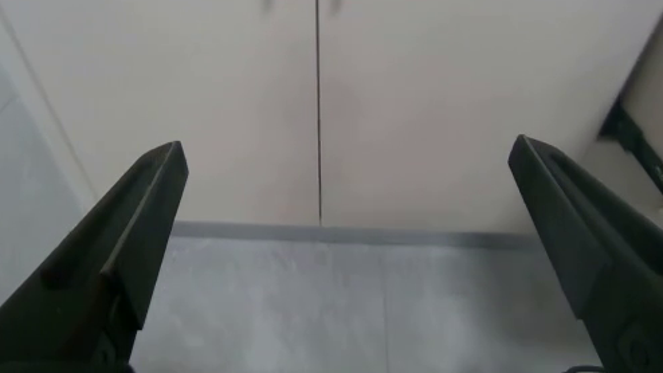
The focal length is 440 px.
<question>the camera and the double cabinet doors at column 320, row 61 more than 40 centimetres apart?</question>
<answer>Yes.</answer>
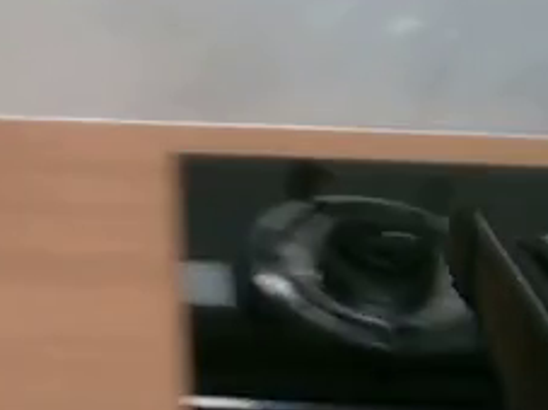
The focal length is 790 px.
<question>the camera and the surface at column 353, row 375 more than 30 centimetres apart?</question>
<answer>Yes.</answer>
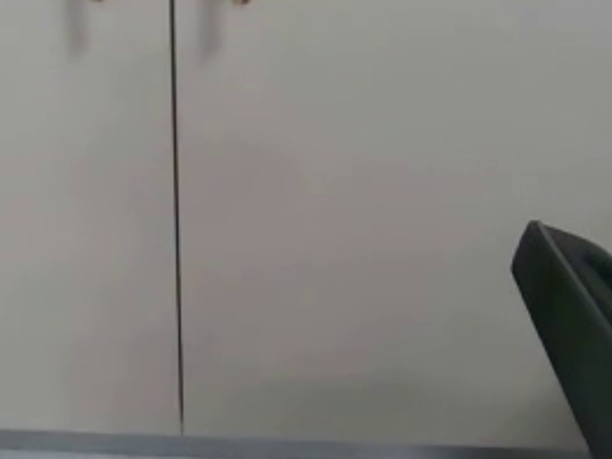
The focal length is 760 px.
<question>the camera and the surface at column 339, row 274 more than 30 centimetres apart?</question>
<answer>Yes.</answer>
